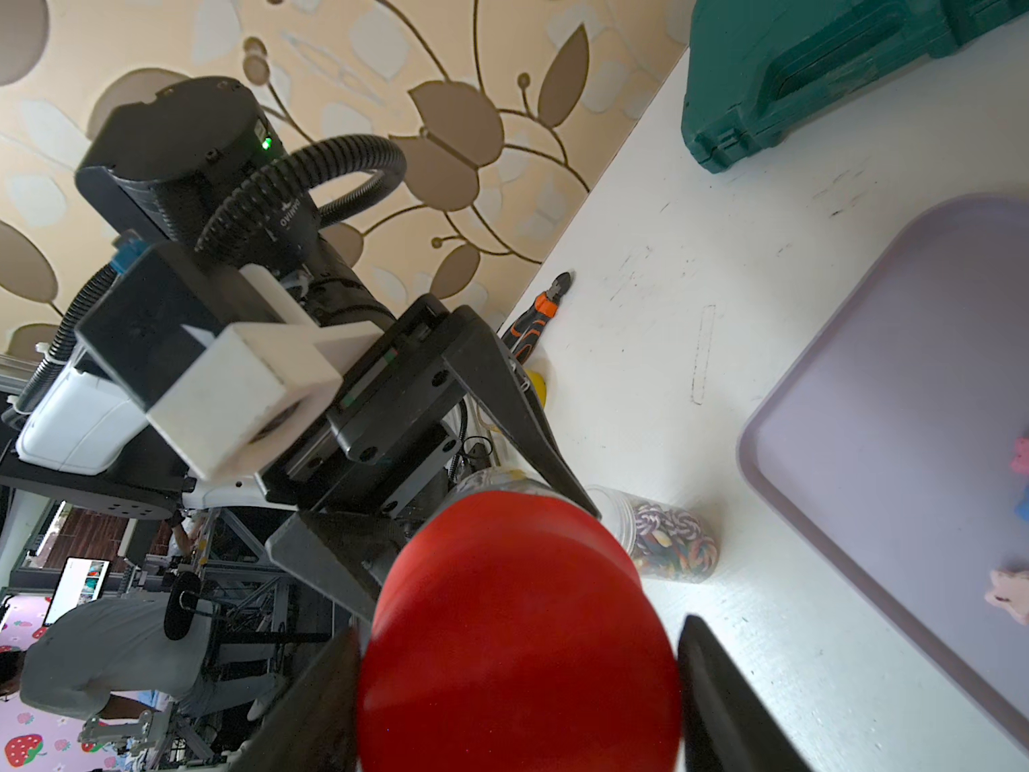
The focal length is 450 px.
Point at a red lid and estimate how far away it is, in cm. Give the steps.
Location: (520, 688)
Edge pixels: (367, 649), (671, 649)
Apparent span = 671 − 367 = 304 px
Real span ≈ 6.0 cm
Distance from the camera = focal length × real span ÷ apparent span = 450 × 6.0 ÷ 304 = 8.9 cm
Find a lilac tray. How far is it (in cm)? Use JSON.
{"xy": [978, 343], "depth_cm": 25.8}
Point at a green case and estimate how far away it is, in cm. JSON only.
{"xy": [781, 57], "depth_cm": 36.4}
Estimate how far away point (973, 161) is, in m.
0.284
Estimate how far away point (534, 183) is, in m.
0.668
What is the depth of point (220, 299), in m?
0.115
